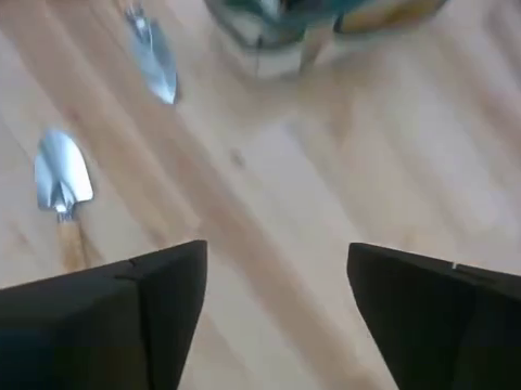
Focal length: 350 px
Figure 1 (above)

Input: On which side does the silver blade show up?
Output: Left
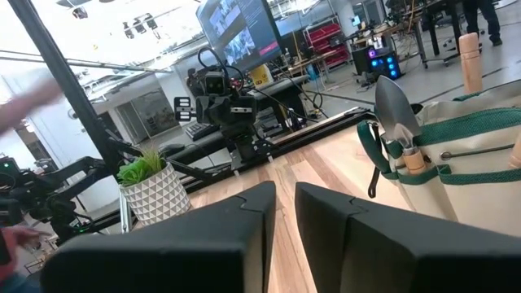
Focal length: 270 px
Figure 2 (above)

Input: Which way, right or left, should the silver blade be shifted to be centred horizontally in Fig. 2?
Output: Left
